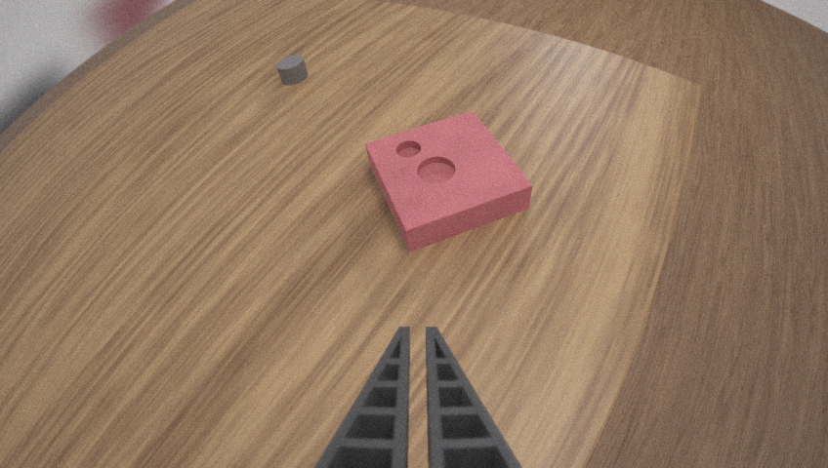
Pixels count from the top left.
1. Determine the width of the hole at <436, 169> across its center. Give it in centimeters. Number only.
2.7
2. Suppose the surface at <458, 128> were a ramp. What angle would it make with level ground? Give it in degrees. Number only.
0
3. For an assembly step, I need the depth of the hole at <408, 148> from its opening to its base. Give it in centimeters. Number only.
0.7
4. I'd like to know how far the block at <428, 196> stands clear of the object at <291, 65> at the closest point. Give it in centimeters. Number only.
16.7
